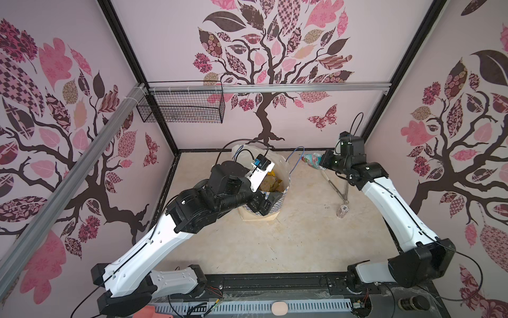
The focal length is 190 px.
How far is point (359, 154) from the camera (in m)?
0.575
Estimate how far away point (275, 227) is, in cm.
91.5
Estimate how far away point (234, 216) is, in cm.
95.6
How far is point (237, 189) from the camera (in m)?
0.424
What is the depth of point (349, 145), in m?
0.581
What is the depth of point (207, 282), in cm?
68.7
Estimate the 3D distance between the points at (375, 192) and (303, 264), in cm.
47.6
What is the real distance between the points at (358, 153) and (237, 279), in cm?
66.8
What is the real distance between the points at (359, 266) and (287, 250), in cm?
30.1
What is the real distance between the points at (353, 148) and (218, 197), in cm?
41.6
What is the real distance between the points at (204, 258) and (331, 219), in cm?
62.4
